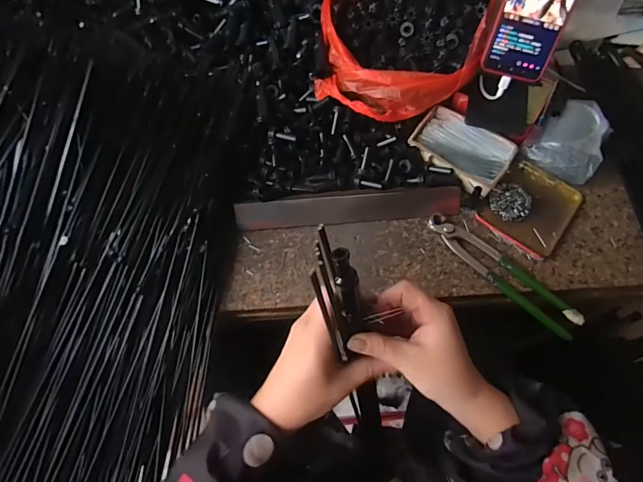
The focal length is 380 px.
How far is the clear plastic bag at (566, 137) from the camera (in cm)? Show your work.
Edges: (596, 103), (545, 171)
True size: about 11.8 cm
Size in pixels = sqrt((596 - 545)^2 + (171 - 103)^2) = 85 px
Distance = focal length * true size / size in pixels = 380 * 11.8 / 85 = 52.8 cm
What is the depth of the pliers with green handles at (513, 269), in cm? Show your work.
Edges: (431, 215), (576, 325)
True size: about 21.8 cm
Size in pixels = sqrt((576 - 431)^2 + (325 - 215)^2) = 182 px
Distance = focal length * true size / size in pixels = 380 * 21.8 / 182 = 45.5 cm
